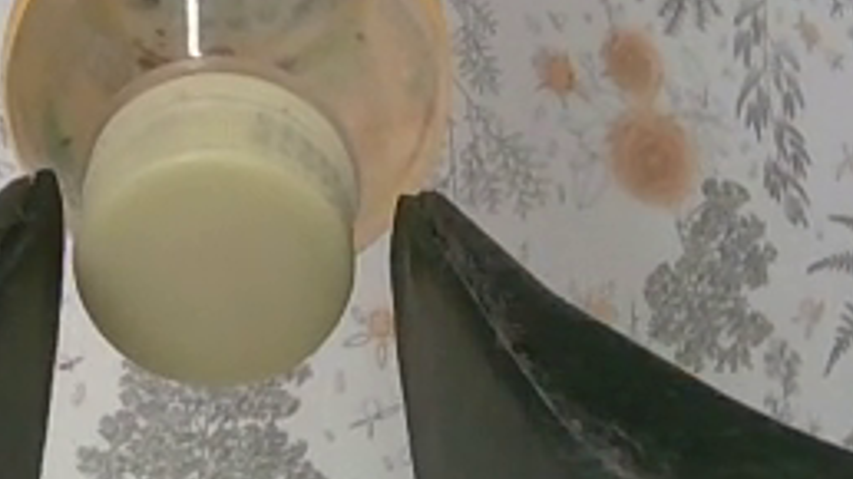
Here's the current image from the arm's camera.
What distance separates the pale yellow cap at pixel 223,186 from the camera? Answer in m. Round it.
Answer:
~0.13 m
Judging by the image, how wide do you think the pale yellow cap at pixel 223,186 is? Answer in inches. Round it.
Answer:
~1 in
